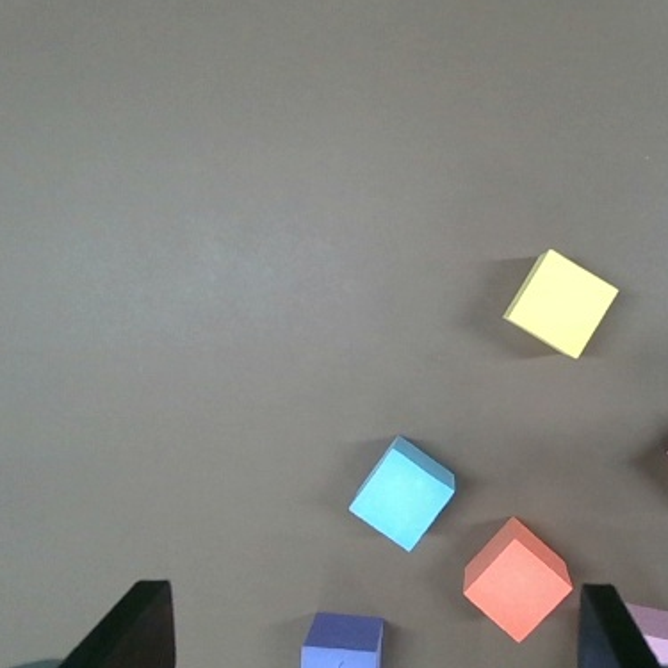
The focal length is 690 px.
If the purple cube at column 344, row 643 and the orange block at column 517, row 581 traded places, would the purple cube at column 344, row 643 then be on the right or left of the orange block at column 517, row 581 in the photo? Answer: right
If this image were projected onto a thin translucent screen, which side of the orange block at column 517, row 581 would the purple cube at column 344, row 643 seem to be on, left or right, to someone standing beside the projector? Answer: left
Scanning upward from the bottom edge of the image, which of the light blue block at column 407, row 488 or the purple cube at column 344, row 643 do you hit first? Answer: the purple cube
